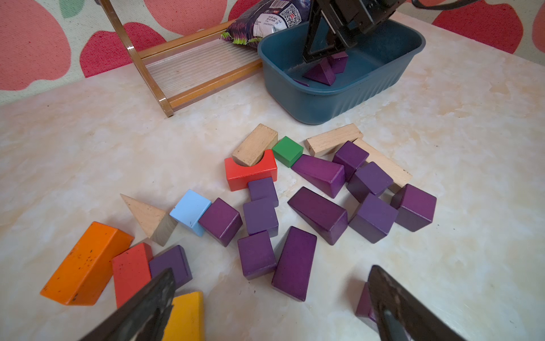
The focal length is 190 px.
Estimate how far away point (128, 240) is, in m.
0.195
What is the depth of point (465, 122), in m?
0.286
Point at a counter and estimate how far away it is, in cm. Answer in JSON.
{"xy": [118, 132], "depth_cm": 28.8}
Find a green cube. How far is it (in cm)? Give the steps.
Position in the image: (287, 151)
Opposite edges: (276, 143), (298, 159)
Size in the image = sqrt((298 - 276)^2 + (159 - 143)^2) = 27 px
True size ≈ 3.4 cm
Depth = focal length * true size / size in the image = 190 * 3.4 / 27 = 23.9 cm
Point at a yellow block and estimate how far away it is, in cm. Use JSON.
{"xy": [185, 316], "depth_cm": 15.4}
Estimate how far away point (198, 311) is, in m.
0.155
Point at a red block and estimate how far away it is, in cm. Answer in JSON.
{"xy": [129, 272], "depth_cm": 17.2}
